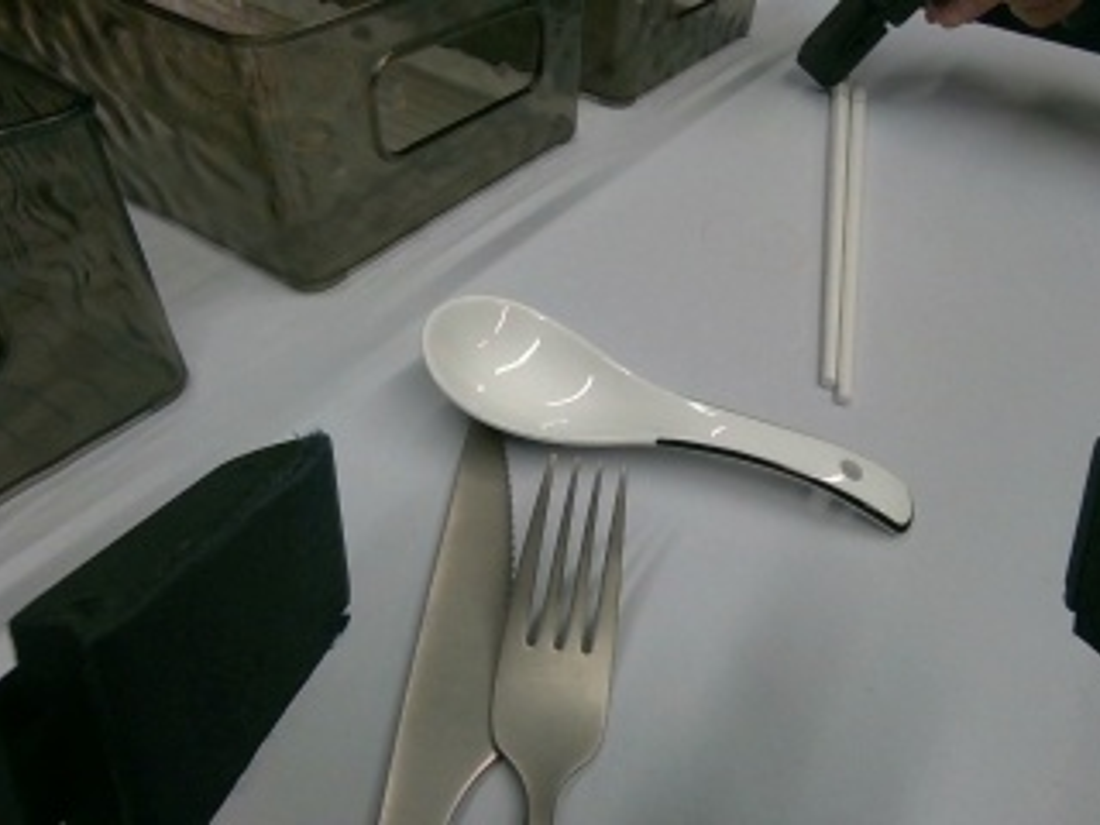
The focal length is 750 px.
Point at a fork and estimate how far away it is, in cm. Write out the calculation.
Position in the image: (555, 665)
Opposite edges: (506, 636), (615, 651)
Size in pixels = √((615 − 506)² + (651 − 636)²) = 110 px
Physical size ≈ 2.4 cm
Depth = focal length × physical size ÷ size in pixels = 750 × 2.4 ÷ 110 = 16.4 cm
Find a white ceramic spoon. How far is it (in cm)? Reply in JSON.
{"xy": [531, 379], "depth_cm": 20.5}
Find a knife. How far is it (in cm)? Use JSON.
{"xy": [445, 751], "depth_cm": 14.3}
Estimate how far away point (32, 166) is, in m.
0.146
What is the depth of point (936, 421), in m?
0.226
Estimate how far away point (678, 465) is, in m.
0.202
